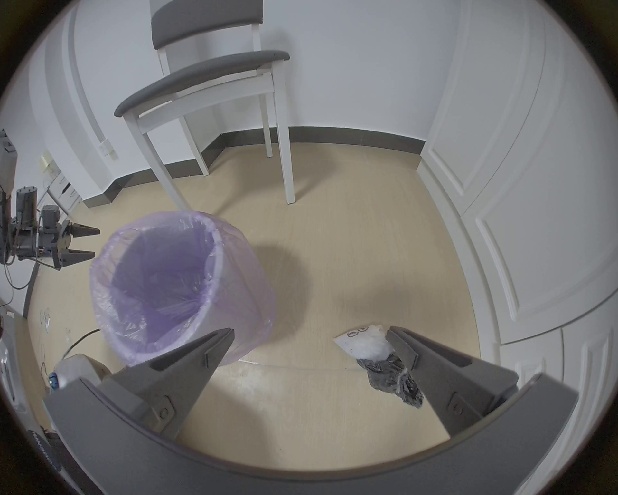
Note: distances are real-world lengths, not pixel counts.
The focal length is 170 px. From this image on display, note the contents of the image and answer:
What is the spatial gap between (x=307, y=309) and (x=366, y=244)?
0.832ft

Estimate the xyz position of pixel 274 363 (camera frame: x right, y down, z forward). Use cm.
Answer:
(-7.6, 25.3, 31.6)

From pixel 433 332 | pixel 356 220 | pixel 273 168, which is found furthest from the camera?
pixel 273 168

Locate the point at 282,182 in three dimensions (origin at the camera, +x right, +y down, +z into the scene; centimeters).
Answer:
(-10.5, -25.9, 63.5)

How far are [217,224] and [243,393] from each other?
35.4cm

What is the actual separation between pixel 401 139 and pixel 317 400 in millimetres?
1145

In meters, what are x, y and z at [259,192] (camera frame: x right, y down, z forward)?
(-0.187, -0.212, 0.607)

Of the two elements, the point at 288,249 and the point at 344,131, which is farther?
the point at 344,131

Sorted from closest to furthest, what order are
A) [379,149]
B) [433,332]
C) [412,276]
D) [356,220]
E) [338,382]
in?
[338,382] < [433,332] < [412,276] < [356,220] < [379,149]

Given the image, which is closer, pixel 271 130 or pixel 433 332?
pixel 433 332

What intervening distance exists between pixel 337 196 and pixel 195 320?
1.838ft

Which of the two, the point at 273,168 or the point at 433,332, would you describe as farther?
the point at 273,168

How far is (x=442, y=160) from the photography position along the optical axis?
482 millimetres

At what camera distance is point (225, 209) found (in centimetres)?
56.2

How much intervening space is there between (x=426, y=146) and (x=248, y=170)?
807mm

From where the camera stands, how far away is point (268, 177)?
65.8 centimetres

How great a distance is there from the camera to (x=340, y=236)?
492 millimetres

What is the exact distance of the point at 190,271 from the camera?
0.28 meters

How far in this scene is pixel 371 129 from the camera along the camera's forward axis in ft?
2.41

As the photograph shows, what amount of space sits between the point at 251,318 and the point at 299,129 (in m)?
0.91

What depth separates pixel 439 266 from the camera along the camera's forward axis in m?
0.43

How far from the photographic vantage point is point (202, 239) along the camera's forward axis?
23.9cm

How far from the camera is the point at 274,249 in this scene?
0.47 m
